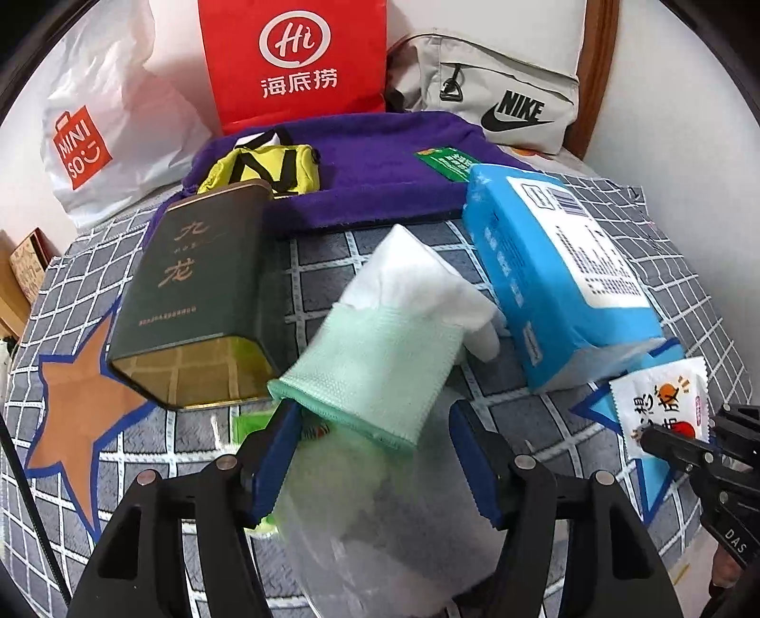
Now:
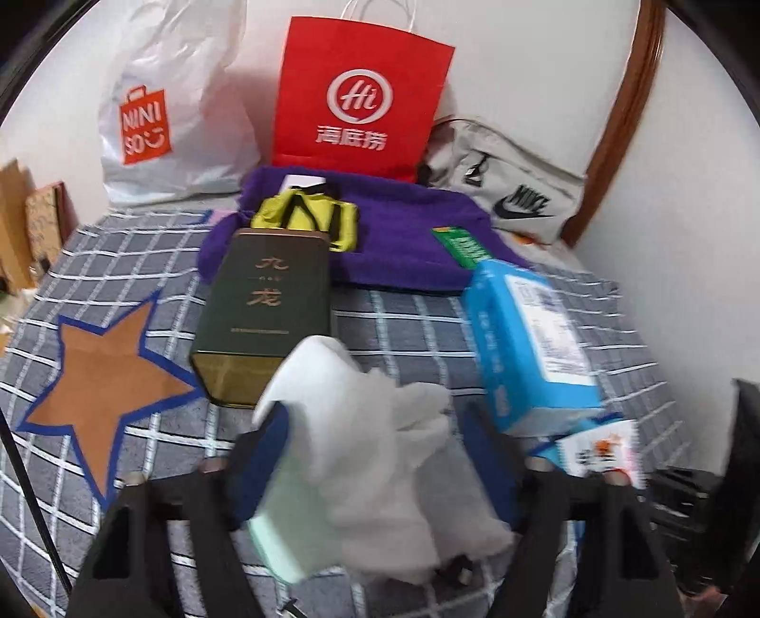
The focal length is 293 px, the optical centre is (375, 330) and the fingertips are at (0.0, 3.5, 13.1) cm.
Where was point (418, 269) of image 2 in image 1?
[395, 194]
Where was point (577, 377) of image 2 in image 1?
[628, 297]
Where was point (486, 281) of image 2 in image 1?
[484, 189]
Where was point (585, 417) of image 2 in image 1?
[643, 351]
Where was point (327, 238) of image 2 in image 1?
[267, 184]
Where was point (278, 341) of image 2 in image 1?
[195, 320]
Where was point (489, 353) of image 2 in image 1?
[506, 280]
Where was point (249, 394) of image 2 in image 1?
[208, 391]
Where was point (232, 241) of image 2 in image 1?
[160, 221]
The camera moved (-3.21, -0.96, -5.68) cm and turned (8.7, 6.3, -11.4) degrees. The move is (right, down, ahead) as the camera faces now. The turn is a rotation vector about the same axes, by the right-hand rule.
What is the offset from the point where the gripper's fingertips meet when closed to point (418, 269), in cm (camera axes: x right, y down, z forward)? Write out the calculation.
Match in image 1: (395, 194)
Lens distortion: small
Without the rotation = (395, 194) rotated by (-8.7, -6.3, 11.4) degrees = (383, 248)
Parallax in x = 383 - 418 = -35 px
Pixels from centre = 383 - 375 = 8 px
Depth = (focal length · move right - pixels from centre · move ahead) / parallax = (293 · (-3.21) - 8 · (-5.68)) / (-35) = (-940.53 - (-45.44)) / (-35) = -895.09 / (-35) = 25.6 cm
Right of the camera ≈ 3.8 cm
Down from the camera ≈ -5.5 cm
From the fingertips = (right, down, depth) - fingertips = (3.8, -5.5, 25.6) - (0.0, 3.5, 13.1) = (3.8, -9.0, 12.5) cm
Would closing now pinch that exact spot? no
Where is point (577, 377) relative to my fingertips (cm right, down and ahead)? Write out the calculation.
Match in image 1: (628, 297)
Lens distortion: too large to triangulate
Depth ≈ 18.8 cm
Right of the camera ≈ 15.9 cm
Down from the camera ≈ 3.7 cm
From the fingertips = (right, down, depth) - fingertips = (15.9, 3.7, 18.8) - (0.0, 3.5, 13.1) = (15.9, 0.2, 5.7) cm
Would closing now pinch that exact spot? no
